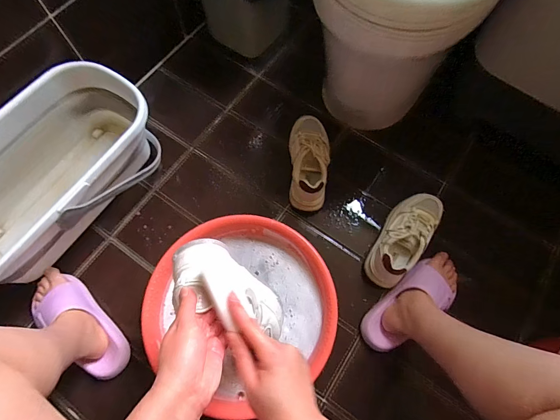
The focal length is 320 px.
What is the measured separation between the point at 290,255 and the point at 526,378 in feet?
1.372

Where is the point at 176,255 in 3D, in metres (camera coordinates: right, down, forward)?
(-0.140, 0.062, 0.436)

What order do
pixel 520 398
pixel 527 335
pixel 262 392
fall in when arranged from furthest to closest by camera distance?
pixel 527 335, pixel 520 398, pixel 262 392

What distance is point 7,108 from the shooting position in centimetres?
66.9

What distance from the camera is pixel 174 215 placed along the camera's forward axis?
80.2 centimetres

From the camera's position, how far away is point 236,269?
1.519ft

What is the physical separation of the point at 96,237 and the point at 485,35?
1061mm

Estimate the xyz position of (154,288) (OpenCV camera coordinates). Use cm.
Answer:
(-24.1, 15.1, 61.8)

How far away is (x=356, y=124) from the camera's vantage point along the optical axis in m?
0.862

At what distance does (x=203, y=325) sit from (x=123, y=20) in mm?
783

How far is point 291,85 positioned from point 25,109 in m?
0.650

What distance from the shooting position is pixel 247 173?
855 millimetres

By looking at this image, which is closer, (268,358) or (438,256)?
(268,358)

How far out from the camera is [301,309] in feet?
2.126

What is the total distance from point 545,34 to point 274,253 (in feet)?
2.455

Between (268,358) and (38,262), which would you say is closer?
(268,358)

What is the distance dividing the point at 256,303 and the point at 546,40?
2.689 feet

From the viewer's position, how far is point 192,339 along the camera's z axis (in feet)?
1.081

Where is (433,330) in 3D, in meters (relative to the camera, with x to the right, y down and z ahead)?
(0.276, 0.216, 0.577)

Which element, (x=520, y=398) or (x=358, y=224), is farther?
(x=358, y=224)

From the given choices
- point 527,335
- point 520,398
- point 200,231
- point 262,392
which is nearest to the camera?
point 262,392

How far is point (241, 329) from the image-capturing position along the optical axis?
1.200 ft

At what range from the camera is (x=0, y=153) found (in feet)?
2.272
